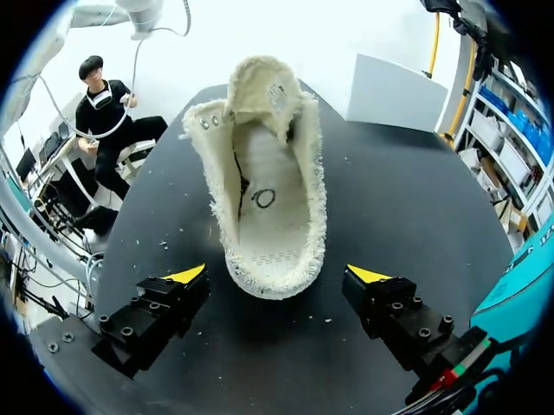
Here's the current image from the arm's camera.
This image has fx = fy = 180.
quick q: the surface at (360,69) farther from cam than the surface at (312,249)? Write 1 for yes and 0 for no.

1

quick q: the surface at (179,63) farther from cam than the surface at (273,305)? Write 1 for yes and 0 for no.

1

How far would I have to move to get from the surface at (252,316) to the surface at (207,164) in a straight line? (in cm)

about 11.4cm

